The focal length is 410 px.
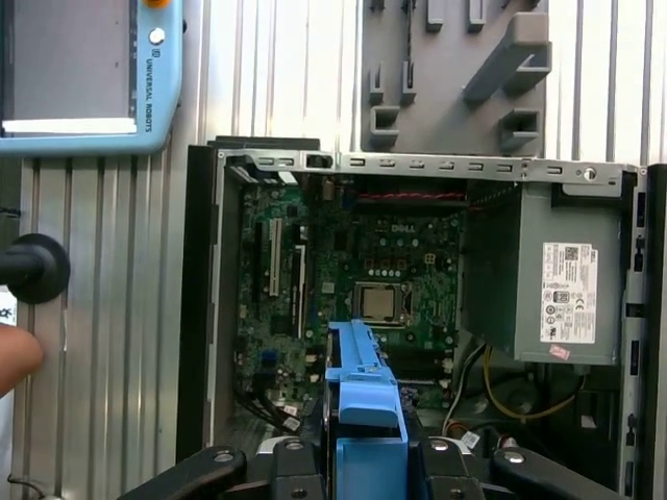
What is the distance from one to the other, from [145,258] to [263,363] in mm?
186

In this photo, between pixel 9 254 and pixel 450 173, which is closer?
pixel 450 173

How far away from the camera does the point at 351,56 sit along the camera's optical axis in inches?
18.86

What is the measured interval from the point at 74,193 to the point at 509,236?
48.0 centimetres

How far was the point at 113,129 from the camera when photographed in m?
0.45

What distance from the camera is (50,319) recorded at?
1.596 feet

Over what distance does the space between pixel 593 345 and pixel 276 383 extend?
0.31 m

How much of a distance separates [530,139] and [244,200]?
12.52 inches

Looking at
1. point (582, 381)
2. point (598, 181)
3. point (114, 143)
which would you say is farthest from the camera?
point (114, 143)

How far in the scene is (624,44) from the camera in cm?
47.2

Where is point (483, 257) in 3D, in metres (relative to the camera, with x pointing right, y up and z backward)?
(0.147, -0.003, -0.405)

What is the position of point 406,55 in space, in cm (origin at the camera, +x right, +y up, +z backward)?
(8.4, 22.8, -46.9)

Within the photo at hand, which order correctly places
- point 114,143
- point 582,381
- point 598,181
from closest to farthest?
point 598,181, point 582,381, point 114,143

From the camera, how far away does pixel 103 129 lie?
45.0 cm

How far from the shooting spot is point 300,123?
47.9 centimetres

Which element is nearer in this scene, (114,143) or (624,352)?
(624,352)

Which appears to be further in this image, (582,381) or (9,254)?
(9,254)

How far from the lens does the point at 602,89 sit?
47.3 cm

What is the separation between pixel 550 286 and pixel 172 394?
41.7 centimetres

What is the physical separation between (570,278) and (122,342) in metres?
0.47

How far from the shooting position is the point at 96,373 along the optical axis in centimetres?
48.9

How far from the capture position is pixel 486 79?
0.42 metres

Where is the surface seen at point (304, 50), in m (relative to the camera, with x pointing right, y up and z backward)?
(-0.034, 0.239, -0.480)
